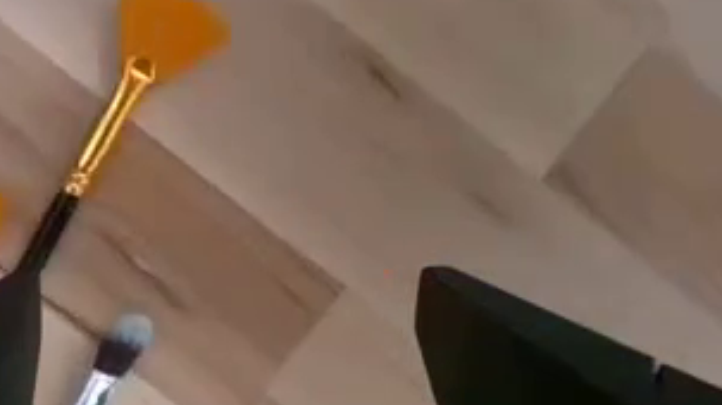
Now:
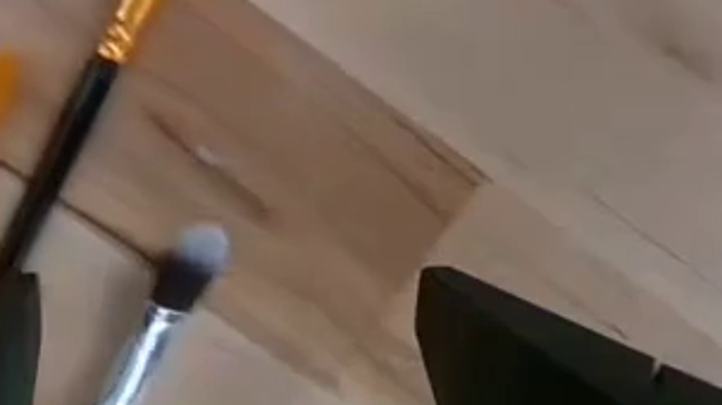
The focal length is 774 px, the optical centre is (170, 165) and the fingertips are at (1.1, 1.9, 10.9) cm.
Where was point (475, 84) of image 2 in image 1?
[338, 220]
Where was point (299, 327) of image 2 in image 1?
[205, 392]
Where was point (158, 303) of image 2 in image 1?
[100, 369]
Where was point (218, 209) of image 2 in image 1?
[147, 303]
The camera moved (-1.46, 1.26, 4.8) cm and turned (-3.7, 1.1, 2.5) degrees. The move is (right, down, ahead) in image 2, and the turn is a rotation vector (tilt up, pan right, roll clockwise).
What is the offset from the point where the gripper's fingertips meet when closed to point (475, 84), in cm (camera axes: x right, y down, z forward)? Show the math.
Same point in image 1: (338, 220)
Lens distortion: small
Corrected for the turn = (338, 220) rotated by (3.7, -1.1, -2.5) degrees = (323, 163)
Shift in x = 323 - 475 = -152 px
Pixels from centre = 323 - 170 = 153 px
Depth = (focal length × move right - pixels from centre × move ahead) / shift = (774 × (-1.46) - 153 × 4.8) / (-152) = (-1130.04 - 734.4) / (-152) = -1864.44 / (-152) = 12.3 cm
Right of the camera = (x - centre x) × depth / focal length = (475 - 170) × 12.3 / 774 = 4.8 cm
Down from the camera = (y - centre y) × depth / focal length = (84 - 165) × 12.3 / 774 = -1.3 cm
From the fingertips = (right, down, depth) - fingertips = (4.8, -1.3, 12.3) - (1.1, 1.9, 10.9) = (3.7, -3.2, 1.4) cm
Between the fingers? no
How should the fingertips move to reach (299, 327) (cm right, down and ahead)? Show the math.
Same point in image 1: (205, 392)
Lens distortion: small
Corrected for the turn = (205, 392) rotated by (3.7, -1.1, -2.5) degrees = (198, 337)
Shift in x = 198 - 299 = -101 px
Pixels from centre = 198 - 170 = 28 px
Depth = (focal length × move right - pixels from centre × move ahead) / shift = (774 × (-1.46) - 28 × 4.8) / (-101) = (-1130.04 - 134.4) / (-101) = -1264.44 / (-101) = 12.5 cm
Right of the camera = (x - centre x) × depth / focal length = (299 - 170) × 12.5 / 774 = 2.1 cm
Down from the camera = (y - centre y) × depth / focal length = (327 - 165) × 12.5 / 774 = 2.6 cm
From the fingertips = (right, down, depth) - fingertips = (2.1, 2.6, 12.5) - (1.1, 1.9, 10.9) = (1.0, 0.7, 1.6) cm
Between the fingers? maybe
